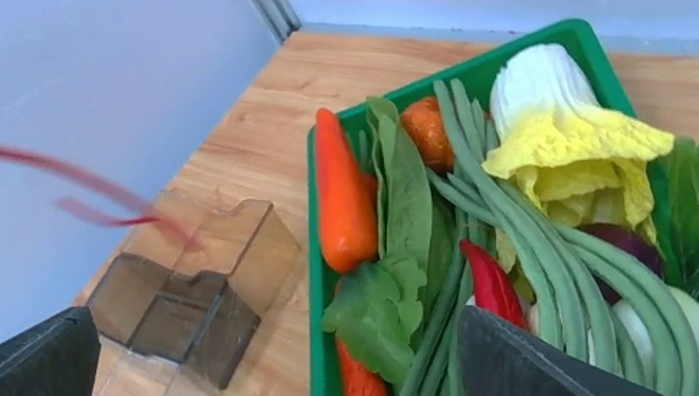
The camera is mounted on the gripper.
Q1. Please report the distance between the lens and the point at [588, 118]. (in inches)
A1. 16.3 in.

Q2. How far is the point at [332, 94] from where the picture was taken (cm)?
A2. 72.0 cm.

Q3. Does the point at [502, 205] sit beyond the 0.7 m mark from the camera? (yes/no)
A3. No.

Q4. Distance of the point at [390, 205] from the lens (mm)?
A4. 459 mm.

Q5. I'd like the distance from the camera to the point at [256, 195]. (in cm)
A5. 66.5 cm.

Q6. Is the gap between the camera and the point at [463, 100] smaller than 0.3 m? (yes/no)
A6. No.

